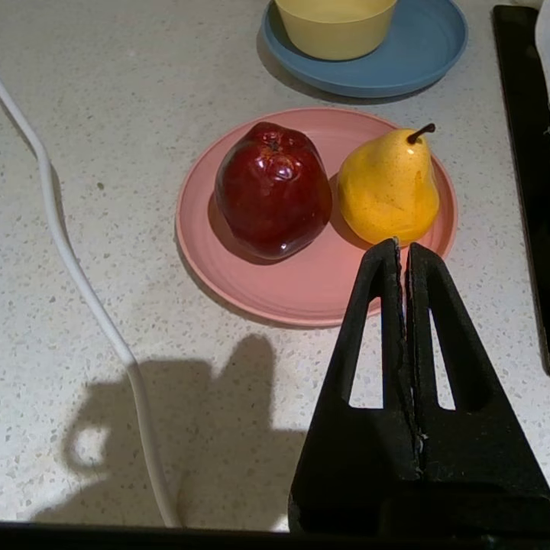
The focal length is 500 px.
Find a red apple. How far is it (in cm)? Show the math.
Location: (273, 197)
Endpoints: (232, 148), (318, 234)
Size in pixels = sqrt((318 - 232)^2 + (234 - 148)^2) = 122 px
Actual size: about 7.4 cm
Depth = focal length * actual size / size in pixels = 500 * 7.4 / 122 = 30.3 cm
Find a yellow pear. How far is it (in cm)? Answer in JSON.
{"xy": [386, 182], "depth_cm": 30.7}
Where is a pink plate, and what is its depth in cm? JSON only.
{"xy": [290, 291], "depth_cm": 33.1}
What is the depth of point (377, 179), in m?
0.310
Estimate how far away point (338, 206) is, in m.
0.366
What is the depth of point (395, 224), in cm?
32.4
